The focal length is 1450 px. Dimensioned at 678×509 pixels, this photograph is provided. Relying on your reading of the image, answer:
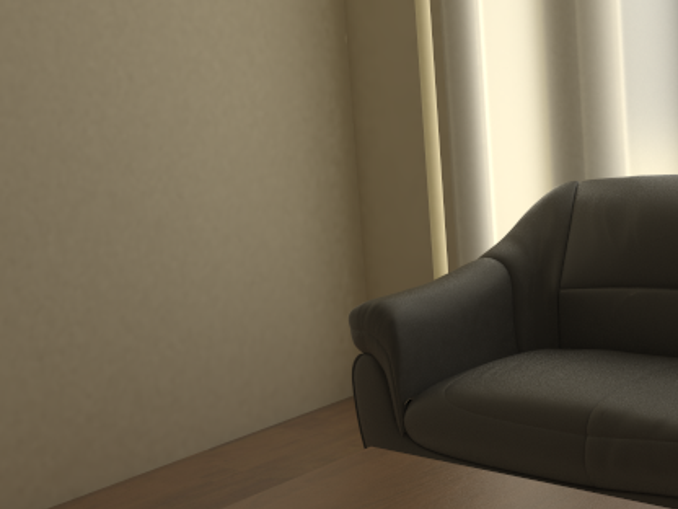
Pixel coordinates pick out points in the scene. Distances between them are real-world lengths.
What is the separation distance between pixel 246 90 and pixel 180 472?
1.29m

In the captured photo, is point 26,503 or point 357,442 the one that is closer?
point 26,503

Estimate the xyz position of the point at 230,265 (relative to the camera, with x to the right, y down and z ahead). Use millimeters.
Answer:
(-365, 33, 5030)

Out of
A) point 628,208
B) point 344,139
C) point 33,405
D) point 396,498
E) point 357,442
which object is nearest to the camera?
point 396,498

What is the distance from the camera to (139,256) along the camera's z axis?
4.75 metres

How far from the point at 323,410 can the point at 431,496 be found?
7.91ft

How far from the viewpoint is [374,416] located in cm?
406

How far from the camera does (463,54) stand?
4.93 meters

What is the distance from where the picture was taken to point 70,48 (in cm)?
451

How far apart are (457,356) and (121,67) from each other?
56.9 inches

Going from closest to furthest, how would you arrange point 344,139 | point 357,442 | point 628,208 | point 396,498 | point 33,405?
point 396,498, point 628,208, point 33,405, point 357,442, point 344,139

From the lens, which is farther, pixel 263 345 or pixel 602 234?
pixel 263 345

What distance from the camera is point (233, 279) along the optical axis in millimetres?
5042

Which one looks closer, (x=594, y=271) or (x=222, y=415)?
(x=594, y=271)

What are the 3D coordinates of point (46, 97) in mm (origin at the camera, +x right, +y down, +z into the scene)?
(-876, -478, 4468)

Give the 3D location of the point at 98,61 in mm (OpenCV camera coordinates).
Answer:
(-743, -604, 4585)

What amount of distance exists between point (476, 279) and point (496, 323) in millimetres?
141

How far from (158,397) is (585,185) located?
157 centimetres

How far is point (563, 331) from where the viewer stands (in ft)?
14.1

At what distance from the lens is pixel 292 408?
529cm

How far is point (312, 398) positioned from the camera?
5.35m

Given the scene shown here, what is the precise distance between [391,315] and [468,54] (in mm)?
1300

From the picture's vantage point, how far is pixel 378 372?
13.2ft
